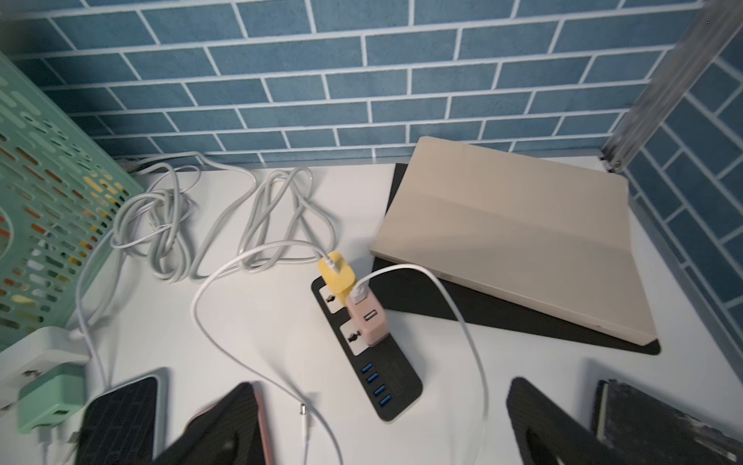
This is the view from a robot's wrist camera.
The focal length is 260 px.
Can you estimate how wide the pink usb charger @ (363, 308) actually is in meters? It measures about 0.029 meters.
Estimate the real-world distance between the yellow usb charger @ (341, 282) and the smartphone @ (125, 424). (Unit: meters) About 0.255 meters.
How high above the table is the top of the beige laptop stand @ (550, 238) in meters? Its top is 0.031 meters up.
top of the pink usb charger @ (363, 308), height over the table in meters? It reaches 0.091 meters.
